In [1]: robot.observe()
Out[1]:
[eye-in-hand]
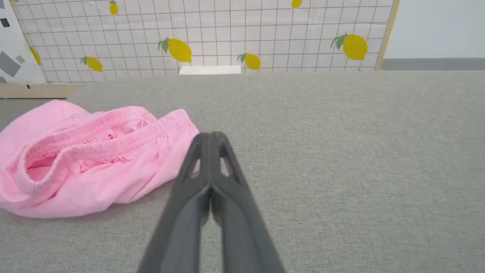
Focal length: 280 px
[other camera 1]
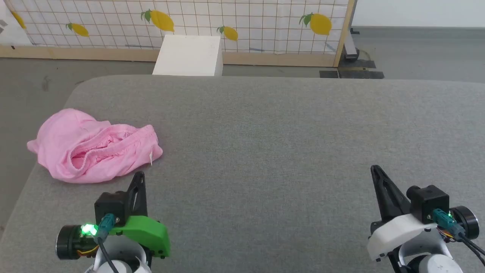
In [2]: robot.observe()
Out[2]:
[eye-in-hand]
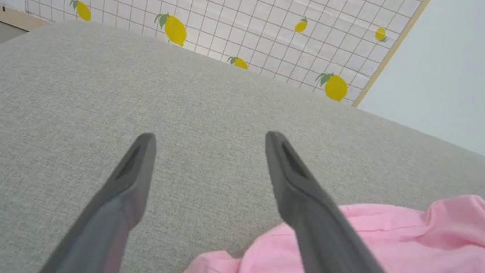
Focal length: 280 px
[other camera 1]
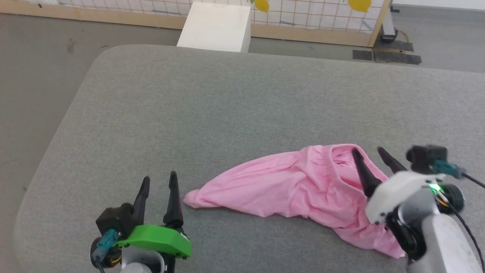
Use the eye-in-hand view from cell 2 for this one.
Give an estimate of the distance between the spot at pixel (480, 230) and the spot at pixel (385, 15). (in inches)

I'd say 31.4 inches.

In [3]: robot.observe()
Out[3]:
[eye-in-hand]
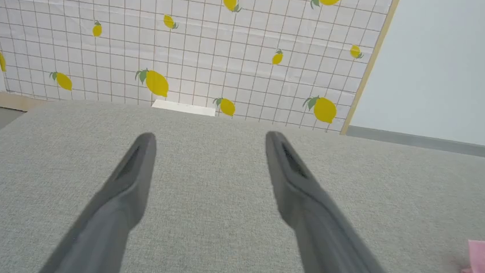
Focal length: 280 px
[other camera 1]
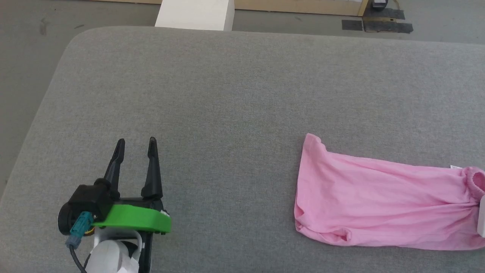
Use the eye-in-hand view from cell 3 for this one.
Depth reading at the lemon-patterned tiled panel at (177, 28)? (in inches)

Around 34.1 inches.

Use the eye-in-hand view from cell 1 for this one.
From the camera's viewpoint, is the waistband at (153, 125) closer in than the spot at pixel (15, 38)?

Yes.

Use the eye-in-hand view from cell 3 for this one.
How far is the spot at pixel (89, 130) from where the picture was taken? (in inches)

Approximately 14.8 inches.

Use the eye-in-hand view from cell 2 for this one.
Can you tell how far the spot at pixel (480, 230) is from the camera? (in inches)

Around 10.4 inches.

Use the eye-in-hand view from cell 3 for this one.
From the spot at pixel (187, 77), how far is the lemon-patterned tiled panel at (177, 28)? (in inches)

approx 6.6 inches

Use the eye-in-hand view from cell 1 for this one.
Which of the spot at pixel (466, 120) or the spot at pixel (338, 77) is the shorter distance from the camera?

The spot at pixel (466, 120) is in front.

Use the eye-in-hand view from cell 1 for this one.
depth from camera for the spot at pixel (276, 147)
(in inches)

13.4 inches.

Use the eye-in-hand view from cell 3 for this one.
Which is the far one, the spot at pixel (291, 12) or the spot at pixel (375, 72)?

The spot at pixel (375, 72), it's more distant.

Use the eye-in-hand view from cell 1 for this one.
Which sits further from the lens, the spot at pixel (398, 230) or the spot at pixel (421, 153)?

The spot at pixel (421, 153), it's more distant.

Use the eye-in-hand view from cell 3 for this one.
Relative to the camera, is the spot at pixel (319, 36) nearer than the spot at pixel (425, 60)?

Yes.

